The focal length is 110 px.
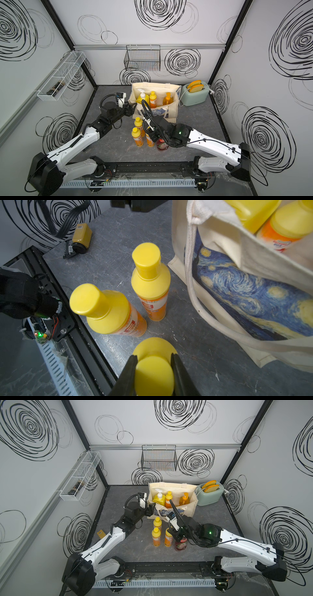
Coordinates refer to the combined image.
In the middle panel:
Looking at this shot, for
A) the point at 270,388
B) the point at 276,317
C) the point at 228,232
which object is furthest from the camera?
the point at 270,388

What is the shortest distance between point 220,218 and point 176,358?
122 millimetres

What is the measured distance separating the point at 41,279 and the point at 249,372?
0.689m

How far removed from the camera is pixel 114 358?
0.300 metres

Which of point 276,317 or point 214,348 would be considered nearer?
point 276,317

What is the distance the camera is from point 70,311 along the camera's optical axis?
353 mm

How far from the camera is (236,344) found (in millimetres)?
288

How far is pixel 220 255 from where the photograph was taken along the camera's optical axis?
0.542 feet

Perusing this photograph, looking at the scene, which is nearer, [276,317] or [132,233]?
[276,317]

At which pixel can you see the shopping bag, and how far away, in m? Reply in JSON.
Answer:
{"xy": [253, 301], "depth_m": 0.182}

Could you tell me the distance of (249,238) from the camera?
9.3 cm

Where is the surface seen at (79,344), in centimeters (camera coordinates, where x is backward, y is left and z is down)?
(-32.1, 21.6, 12.8)

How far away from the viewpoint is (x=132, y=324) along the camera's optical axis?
0.168 m

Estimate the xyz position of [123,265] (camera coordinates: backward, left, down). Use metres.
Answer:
(-0.396, 0.108, -0.108)

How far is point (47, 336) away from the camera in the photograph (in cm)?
31.9

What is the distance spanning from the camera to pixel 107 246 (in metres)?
0.431

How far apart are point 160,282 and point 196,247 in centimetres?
10.4

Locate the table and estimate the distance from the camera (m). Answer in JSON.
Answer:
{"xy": [203, 352], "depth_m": 0.287}

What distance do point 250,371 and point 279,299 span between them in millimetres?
205
